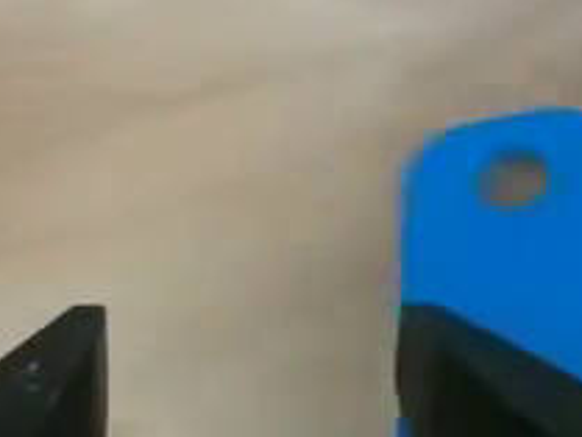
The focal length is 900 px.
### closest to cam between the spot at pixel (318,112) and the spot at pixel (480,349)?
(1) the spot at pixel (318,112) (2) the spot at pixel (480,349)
(2) the spot at pixel (480,349)

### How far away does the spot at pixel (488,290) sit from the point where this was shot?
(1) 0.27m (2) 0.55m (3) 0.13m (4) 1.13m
(3) 0.13m

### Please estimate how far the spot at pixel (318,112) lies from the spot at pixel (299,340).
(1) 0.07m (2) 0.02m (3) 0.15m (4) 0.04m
(4) 0.04m

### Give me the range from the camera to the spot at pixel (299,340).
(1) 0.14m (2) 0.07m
(1) 0.14m

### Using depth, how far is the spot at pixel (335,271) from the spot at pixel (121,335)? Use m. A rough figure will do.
0.04m

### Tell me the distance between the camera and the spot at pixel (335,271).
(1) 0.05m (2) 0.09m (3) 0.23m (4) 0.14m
(4) 0.14m

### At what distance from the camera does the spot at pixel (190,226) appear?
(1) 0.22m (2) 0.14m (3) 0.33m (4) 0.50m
(2) 0.14m

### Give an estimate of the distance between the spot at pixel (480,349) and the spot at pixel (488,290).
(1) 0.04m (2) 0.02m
(1) 0.04m

